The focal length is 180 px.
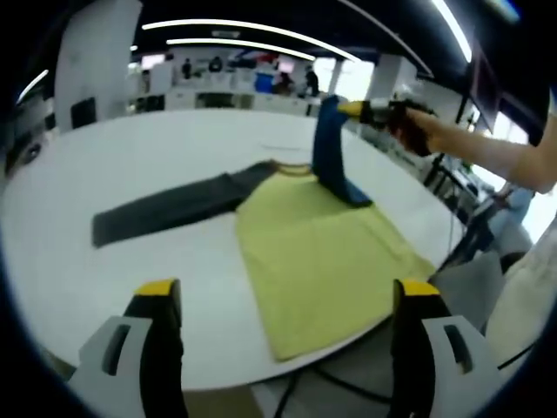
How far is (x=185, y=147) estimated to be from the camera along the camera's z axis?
0.50 meters

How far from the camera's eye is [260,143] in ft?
2.06

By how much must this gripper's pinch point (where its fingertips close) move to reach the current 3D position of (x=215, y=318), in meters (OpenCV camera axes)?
(-0.081, 0.087, 0.054)

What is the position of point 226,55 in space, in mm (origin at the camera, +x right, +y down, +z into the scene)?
(-2180, -5470, 4971)

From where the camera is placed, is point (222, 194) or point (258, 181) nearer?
point (222, 194)

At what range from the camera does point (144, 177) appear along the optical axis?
0.35m

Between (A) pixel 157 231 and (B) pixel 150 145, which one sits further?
(B) pixel 150 145

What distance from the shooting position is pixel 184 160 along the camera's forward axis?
43.7 centimetres

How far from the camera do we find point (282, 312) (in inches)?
8.05

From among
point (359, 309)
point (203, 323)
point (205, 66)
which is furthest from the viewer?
point (205, 66)

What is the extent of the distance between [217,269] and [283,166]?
340 millimetres

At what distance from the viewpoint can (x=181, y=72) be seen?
456.6cm

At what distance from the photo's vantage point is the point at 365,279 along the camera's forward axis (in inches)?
10.58

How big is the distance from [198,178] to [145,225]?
0.17 meters

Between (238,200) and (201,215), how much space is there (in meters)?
0.08

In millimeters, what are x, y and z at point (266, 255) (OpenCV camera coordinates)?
(-28, 79, 271)

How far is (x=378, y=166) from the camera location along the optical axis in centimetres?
74.0

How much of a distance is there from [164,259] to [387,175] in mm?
787

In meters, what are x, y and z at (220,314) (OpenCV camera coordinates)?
(-0.078, 0.135, 0.184)

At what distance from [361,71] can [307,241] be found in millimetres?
6758

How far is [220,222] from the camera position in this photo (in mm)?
304

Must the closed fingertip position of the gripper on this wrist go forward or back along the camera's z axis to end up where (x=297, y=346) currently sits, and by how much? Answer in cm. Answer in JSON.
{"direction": "forward", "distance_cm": 4.6}

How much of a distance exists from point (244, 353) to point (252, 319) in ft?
0.15

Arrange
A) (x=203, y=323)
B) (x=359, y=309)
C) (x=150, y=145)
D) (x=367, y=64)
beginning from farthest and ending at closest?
(x=367, y=64)
(x=150, y=145)
(x=359, y=309)
(x=203, y=323)

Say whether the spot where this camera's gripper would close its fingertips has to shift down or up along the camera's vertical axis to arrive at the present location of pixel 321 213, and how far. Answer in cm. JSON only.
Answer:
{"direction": "up", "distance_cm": 2.9}

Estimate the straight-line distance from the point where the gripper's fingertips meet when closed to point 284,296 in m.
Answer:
0.12

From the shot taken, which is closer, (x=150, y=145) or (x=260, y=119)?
(x=150, y=145)
